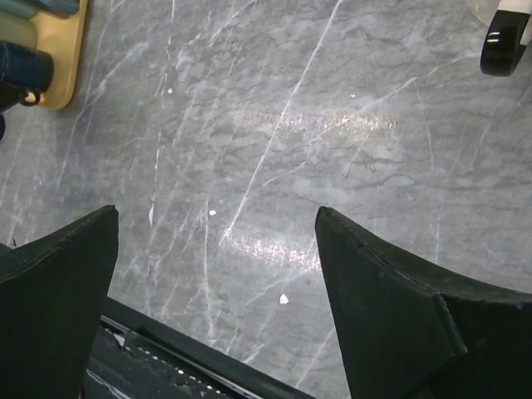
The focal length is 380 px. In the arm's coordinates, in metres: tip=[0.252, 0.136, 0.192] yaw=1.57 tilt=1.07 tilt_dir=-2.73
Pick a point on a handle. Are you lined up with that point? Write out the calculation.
Handle: at (63, 3)
Going straight down, the gripper lands at: (363, 201)
Gap right in the picture ≈ -0.352 m
Gap up in the picture ≈ 0.242 m
Picture right, in the arm's axes = (cos(yaw), sin(yaw)) = (cos(1.57), sin(1.57)) = (0.001, 1.000)
Picture up, in the arm's axes = (-sin(yaw), cos(yaw)) = (-1.000, 0.001)
Move = gap right × picture right + gap up × picture up = -0.352 × (0.001, 1.000) + 0.242 × (-1.000, 0.001) = (-0.242, -0.352) m
New position = tip + move = (0.252, 0.136) + (-0.242, -0.352) = (0.010, -0.216) m
Distance to move = √((-0.242)² + (-0.352)²) = 0.427 m
Lined up (within 0.02 m)? 0.427 ≥ 0.02, so no
